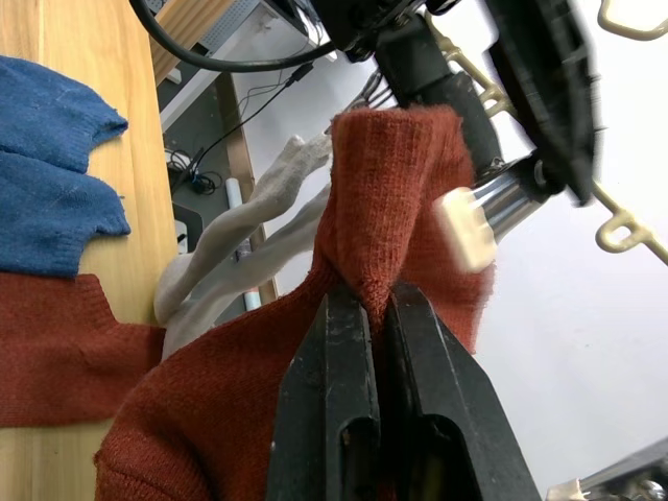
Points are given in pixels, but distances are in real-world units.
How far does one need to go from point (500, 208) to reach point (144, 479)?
4.86 inches

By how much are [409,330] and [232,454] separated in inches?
2.33

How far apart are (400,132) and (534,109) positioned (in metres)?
0.049

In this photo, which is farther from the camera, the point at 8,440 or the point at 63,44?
the point at 63,44

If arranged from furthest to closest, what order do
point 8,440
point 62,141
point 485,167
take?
point 62,141
point 8,440
point 485,167

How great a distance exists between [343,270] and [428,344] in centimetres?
2.6

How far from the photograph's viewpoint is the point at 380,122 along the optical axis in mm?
82

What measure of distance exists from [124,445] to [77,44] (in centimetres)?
38.3

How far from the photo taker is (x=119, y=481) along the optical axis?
0.327 feet

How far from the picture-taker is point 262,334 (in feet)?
0.341

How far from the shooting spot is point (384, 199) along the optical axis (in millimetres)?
83

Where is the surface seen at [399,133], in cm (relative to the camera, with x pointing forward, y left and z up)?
(8.2, -1.3, 2.3)

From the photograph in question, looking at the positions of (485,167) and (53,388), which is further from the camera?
(53,388)

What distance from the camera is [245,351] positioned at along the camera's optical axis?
105mm

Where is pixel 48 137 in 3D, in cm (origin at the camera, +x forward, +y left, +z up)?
(28.1, 19.9, 7.5)

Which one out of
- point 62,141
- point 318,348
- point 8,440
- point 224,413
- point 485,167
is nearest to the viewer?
point 318,348

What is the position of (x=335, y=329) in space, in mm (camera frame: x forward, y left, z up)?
(74, 0, -15)

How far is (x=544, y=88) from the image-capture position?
0.106 m

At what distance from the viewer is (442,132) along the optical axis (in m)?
0.091

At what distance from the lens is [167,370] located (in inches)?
4.33

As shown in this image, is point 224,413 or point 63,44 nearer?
point 224,413

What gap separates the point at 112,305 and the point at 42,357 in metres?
0.055

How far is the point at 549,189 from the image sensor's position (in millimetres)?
127
